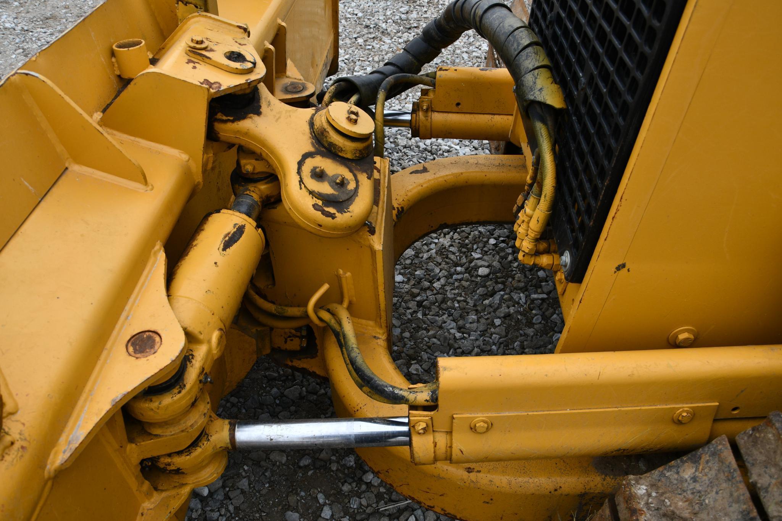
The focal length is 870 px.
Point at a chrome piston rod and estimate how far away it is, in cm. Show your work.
Pixel: (321, 433)
Edges: (231, 436), (409, 430)
Size in the image = sqrt((409 - 231)^2 + (436 - 430)^2) = 178 px
Physical size ≈ 31.7 cm
Depth = focal length * physical size / size in the image = 870 * 31.7 / 178 = 154.9 cm
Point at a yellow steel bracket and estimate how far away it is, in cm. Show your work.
Pixel: (126, 362)
Edges: (51, 477), (163, 252)
Size in the image = sqrt((163 - 51)^2 + (477 - 252)^2) = 251 px
Physical size ≈ 37.5 cm
Depth = focal length * physical size / size in the image = 870 * 37.5 / 251 = 130.0 cm
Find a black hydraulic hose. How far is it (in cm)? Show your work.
Pixel: (382, 103)
Edges: (374, 154), (408, 74)
Size in the image = sqrt((408 - 374)^2 + (154 - 74)^2) = 87 px
Physical size ≈ 20.4 cm
Depth = focal length * physical size / size in the image = 870 * 20.4 / 87 = 204.0 cm
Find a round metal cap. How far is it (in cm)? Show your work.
Pixel: (349, 119)
Edges: (327, 108), (373, 131)
Size in the image = sqrt((373 - 327)^2 + (131 - 108)^2) = 51 px
Physical size ≈ 9.8 cm
Depth = focal length * physical size / size in the image = 870 * 9.8 / 51 = 167.2 cm
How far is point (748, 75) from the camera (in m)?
1.27
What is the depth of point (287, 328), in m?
1.91
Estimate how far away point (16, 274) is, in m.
1.28
